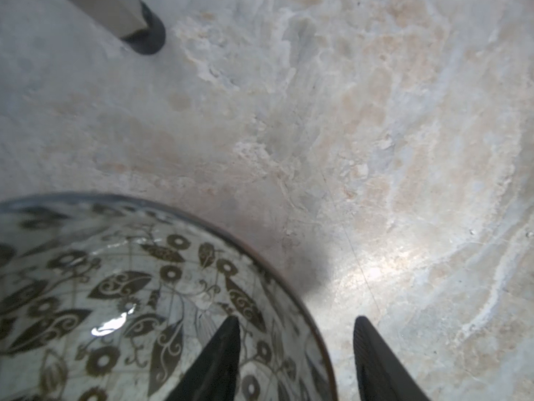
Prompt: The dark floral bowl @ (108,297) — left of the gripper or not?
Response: yep

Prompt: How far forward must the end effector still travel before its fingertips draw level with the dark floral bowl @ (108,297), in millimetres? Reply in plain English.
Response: Ignoring sideways offset, the dark floral bowl @ (108,297) is ahead of the fingertips along the approach axis by 8 mm.

